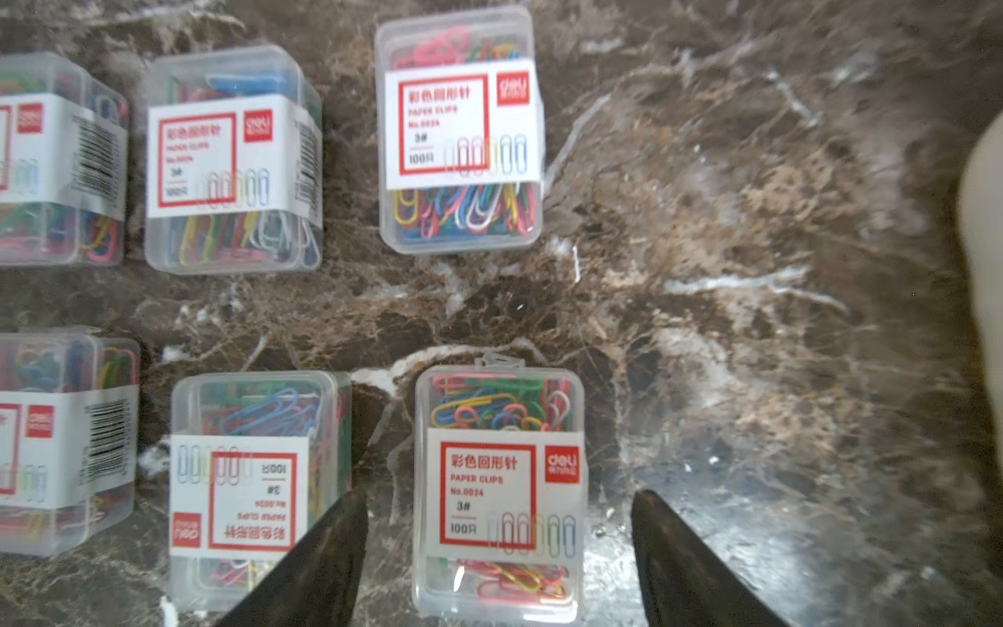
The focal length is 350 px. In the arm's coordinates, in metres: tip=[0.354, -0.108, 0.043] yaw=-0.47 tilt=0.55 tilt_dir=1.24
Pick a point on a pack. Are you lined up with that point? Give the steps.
Pack: pixel (500, 489)
Spot straight below the gripper: (500, 496)
Gap right in the image ≈ 0.000 m
Gap up in the image ≈ 0.001 m
Image right, in the arm's axes = (cos(yaw), sin(yaw)) = (cos(-0.47), sin(-0.47)) = (0.892, -0.453)
Image up, in the arm's axes = (-sin(yaw), cos(yaw)) = (0.453, 0.892)
Move = gap right * image right + gap up * image up = 0.000 * (0.892, -0.453) + 0.001 * (0.453, 0.892) = (0.000, 0.001) m
New position = tip + move = (0.354, -0.108) + (0.000, 0.001) = (0.354, -0.107) m
Distance to move = sqrt(0.000^2 + 0.001^2) = 0.001 m
Lined up (within 0.02 m)? 0.001 < 0.02, so yes
